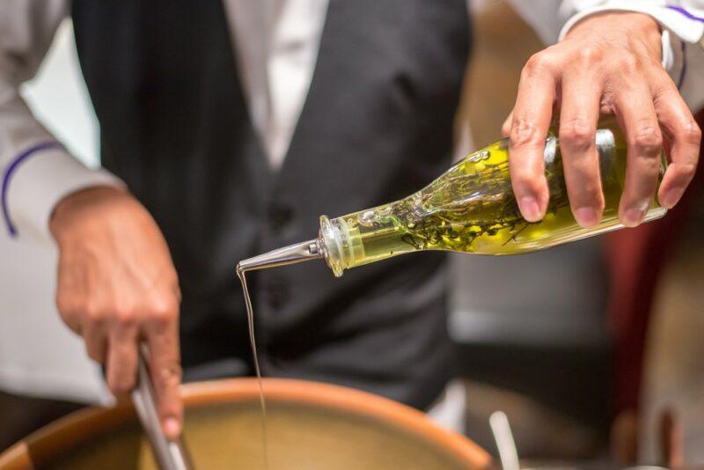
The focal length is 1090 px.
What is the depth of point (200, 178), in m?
0.932
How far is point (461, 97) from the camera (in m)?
1.004
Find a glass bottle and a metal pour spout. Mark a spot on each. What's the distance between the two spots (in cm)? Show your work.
Glass bottle: pixel (467, 211), depth ~ 67.0 cm
Metal pour spout: pixel (284, 256), depth ~ 67.6 cm
Gap in the image plane ~ 11.6 cm
Depth gap = 67.6 - 67.0 = 0.6 cm
Total distance = sqrt(gap in the image plane**2 + depth gap**2) = sqrt(11.6**2 + 0.6**2) = 11.6 cm
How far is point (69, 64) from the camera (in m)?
0.934
